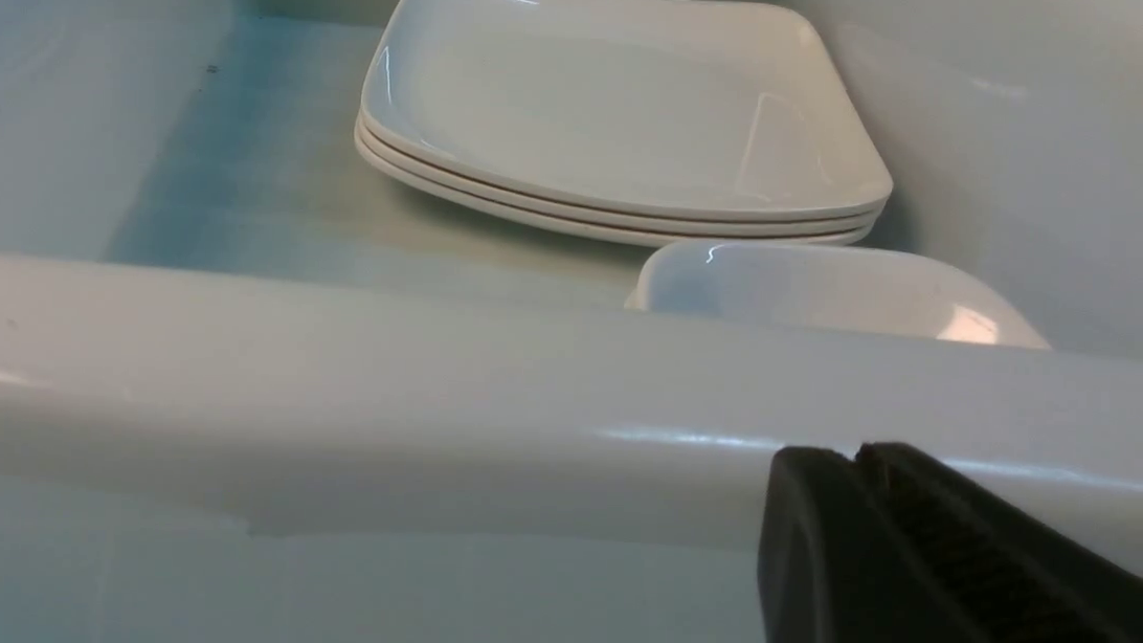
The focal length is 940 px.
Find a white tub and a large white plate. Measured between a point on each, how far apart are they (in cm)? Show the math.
White tub: at (167, 452), depth ≈ 12.4 cm
Large white plate: at (656, 107), depth ≈ 48.7 cm
Offset in the image plane ≈ 17.3 cm
Depth offset = 48.7 - 12.4 = 36.3 cm
Distance = √(offset in the image plane² + depth offset²) = √(17.3² + 36.3²) = 40.2 cm
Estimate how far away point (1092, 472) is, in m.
0.120
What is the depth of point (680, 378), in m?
0.128
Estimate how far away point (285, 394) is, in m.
0.123
